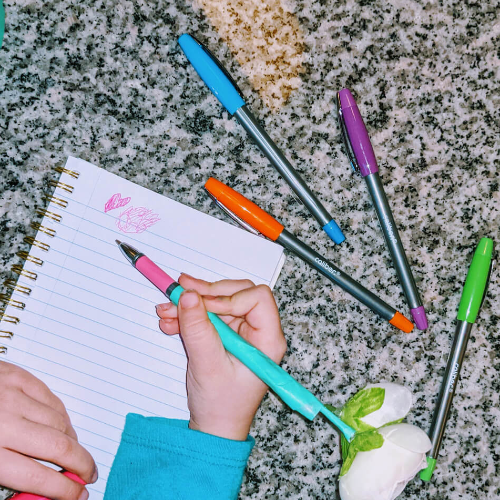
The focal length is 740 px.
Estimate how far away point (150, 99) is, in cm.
44.2
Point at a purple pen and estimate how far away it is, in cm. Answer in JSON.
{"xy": [379, 197], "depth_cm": 44.0}
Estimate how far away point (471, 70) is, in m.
0.453
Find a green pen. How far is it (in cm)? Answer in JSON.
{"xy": [459, 343], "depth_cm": 44.3}
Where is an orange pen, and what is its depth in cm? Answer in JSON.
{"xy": [298, 248], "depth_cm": 43.4}
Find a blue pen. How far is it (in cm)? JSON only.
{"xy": [254, 128], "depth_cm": 43.7}
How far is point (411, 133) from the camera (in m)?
0.451
